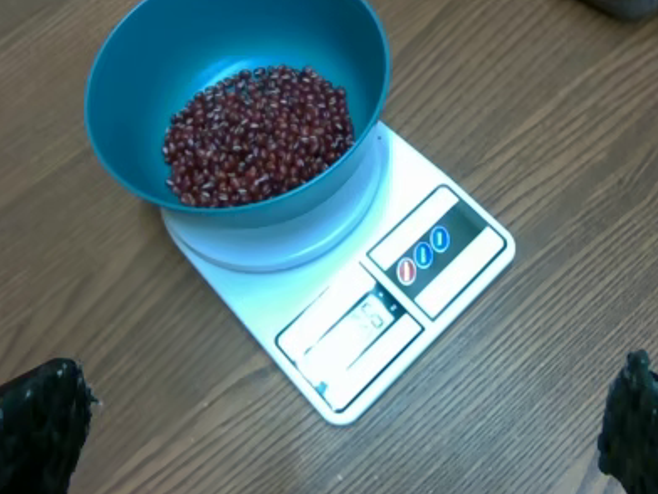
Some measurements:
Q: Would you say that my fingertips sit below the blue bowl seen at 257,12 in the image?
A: Yes.
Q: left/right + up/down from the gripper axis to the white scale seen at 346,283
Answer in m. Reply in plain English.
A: The sideways and vertical offset from the gripper's axis to the white scale seen at 346,283 is 0.004m left and 0.114m down.
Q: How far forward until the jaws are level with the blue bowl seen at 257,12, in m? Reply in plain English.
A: Only counting the approach direction, the blue bowl seen at 257,12 is forward of the fingertip plane by 0.300m.
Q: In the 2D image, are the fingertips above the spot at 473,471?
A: Yes.
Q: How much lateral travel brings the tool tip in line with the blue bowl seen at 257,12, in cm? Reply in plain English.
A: With respect to the gripper tips, the lateral displacement of the blue bowl seen at 257,12 is 6.3cm left.
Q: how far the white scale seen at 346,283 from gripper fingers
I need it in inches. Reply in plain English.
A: Distance from the claw tips to the white scale seen at 346,283 is estimated at 8.9in.
